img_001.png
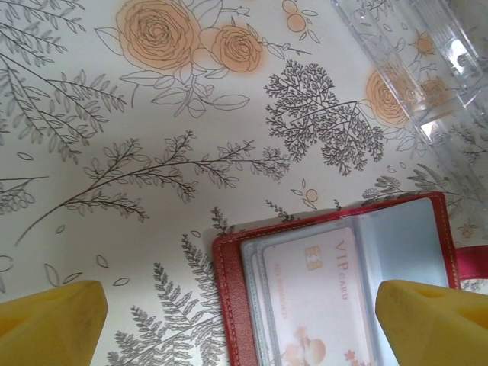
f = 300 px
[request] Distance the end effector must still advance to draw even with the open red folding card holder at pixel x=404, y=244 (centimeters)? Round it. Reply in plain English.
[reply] Projected onto the approach axis, the distance from the fingertips to the open red folding card holder at pixel x=404, y=244 comes to 8 centimeters.
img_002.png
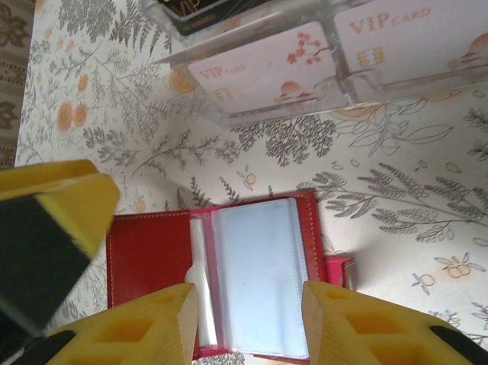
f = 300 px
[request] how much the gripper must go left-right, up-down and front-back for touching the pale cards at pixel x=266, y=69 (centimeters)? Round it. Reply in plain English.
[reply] To bring the fingertips to the pale cards at pixel x=266, y=69, the gripper must move 1 centimeter to the right, 6 centimeters up and 11 centimeters forward.
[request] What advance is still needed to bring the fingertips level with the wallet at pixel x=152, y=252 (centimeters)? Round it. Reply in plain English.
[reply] For the fingertips to be even with the wallet at pixel x=152, y=252, the arm must advance 10 centimeters.
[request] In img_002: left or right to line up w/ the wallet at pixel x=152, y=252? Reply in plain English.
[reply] The wallet at pixel x=152, y=252 is positioned to the gripper's left.
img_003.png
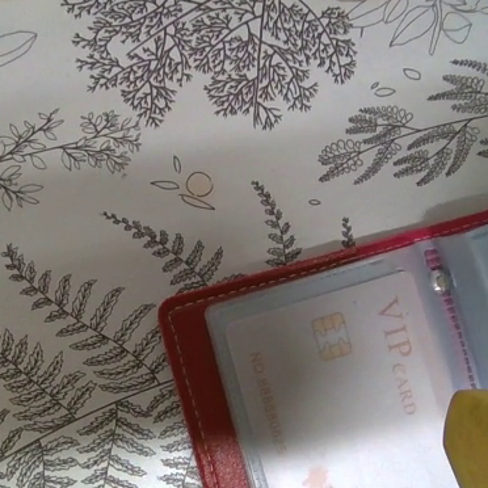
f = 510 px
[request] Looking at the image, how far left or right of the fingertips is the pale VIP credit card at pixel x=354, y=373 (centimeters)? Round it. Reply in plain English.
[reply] Relative to the jaws, the side-to-side position of the pale VIP credit card at pixel x=354, y=373 is 4 centimeters to the right.
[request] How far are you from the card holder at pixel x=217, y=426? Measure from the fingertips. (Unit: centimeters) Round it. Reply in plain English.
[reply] The card holder at pixel x=217, y=426 is located 5 centimeters from the end effector's fingertips.
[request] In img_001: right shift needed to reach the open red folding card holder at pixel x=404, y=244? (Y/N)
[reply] Y
